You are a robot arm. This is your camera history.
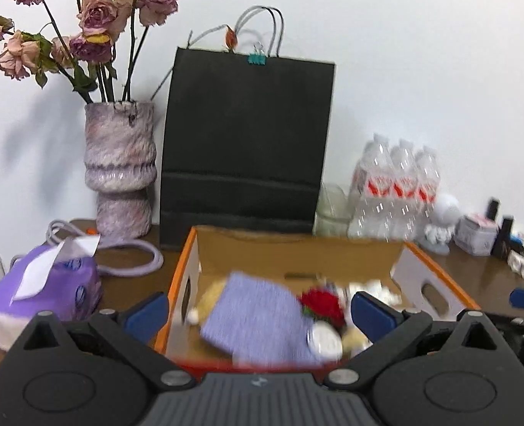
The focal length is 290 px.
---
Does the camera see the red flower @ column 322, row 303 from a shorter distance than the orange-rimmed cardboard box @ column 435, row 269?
yes
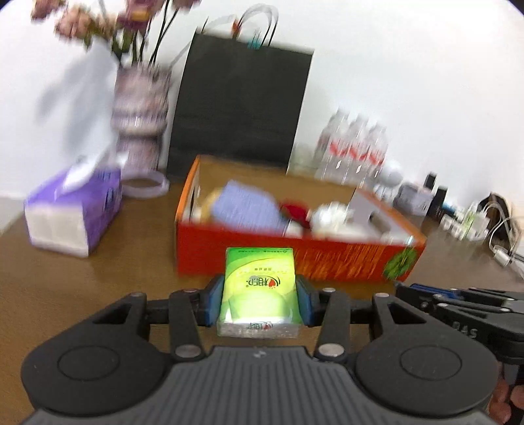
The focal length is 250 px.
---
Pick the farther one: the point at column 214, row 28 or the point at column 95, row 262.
point at column 214, row 28
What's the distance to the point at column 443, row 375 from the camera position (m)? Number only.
0.038
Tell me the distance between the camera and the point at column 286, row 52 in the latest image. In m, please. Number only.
0.417
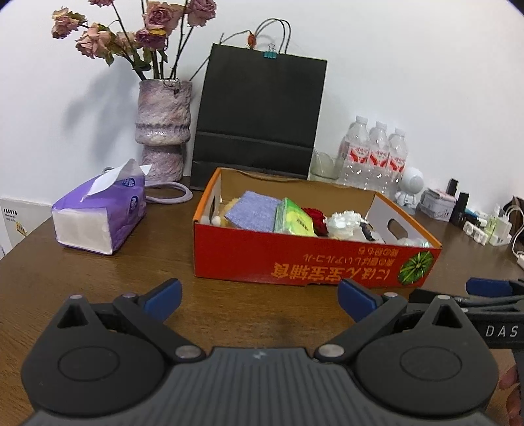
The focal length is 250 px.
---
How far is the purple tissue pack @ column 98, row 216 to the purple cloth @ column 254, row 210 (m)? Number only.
0.195
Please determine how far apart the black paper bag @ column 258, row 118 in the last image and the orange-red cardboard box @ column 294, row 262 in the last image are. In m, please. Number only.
0.344
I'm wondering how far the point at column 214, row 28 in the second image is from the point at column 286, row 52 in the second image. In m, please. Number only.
0.191
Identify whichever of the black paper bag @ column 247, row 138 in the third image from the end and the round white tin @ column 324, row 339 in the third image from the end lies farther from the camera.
black paper bag
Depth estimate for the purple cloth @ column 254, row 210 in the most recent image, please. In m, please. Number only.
0.302
